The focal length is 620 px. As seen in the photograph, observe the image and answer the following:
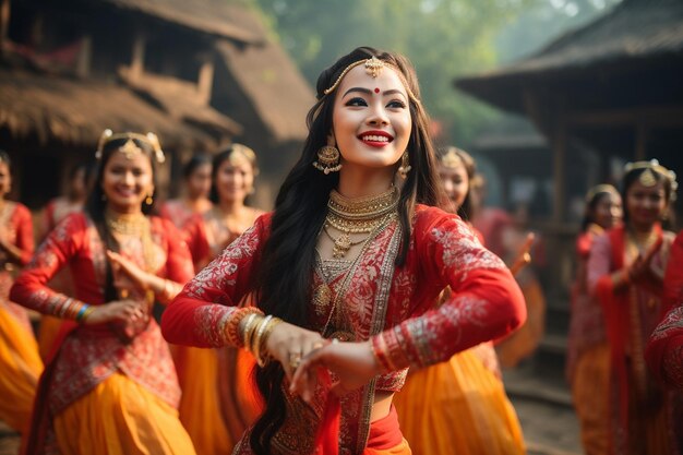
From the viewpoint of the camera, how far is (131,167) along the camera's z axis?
10.7 feet

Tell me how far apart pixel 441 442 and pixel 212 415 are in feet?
5.26

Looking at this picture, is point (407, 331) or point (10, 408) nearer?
point (407, 331)

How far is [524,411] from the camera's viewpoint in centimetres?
748

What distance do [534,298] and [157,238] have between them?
7140 millimetres

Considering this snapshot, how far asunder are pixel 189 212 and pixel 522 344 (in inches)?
210

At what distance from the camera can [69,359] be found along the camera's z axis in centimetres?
299

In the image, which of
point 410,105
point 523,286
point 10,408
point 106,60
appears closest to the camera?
point 410,105

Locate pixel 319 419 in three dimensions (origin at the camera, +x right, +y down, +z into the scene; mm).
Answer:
(-72, 616, 1982)

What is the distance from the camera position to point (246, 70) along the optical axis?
16.1 metres

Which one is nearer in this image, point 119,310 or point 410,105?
point 410,105

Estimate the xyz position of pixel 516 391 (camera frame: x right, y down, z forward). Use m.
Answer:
(2.31, 2.16, 8.14)

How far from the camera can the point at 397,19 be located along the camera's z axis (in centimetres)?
2686

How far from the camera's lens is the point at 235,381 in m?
4.34

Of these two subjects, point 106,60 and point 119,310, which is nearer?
point 119,310

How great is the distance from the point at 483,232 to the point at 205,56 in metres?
7.60

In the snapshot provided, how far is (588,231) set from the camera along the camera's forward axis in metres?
6.03

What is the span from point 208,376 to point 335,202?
251 cm

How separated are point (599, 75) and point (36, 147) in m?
8.70

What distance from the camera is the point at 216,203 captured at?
5109 mm

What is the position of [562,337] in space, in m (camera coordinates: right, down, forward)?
(3.34, 1.67, 9.34)

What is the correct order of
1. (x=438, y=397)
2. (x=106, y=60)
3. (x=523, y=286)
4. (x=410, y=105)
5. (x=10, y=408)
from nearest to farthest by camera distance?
(x=410, y=105)
(x=438, y=397)
(x=10, y=408)
(x=523, y=286)
(x=106, y=60)

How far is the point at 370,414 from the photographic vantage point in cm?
196
